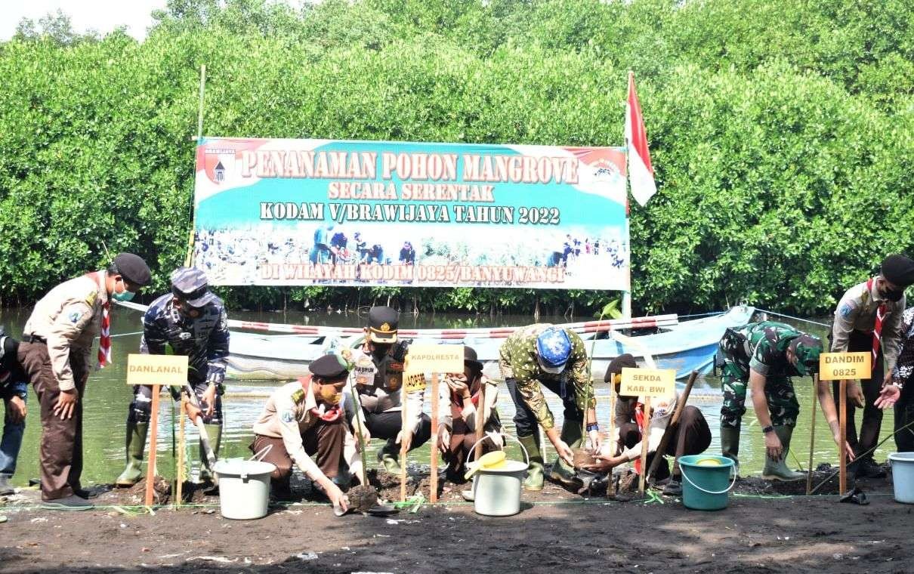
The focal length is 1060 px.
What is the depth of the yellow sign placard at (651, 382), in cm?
730.1
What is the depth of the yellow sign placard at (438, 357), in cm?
735.5
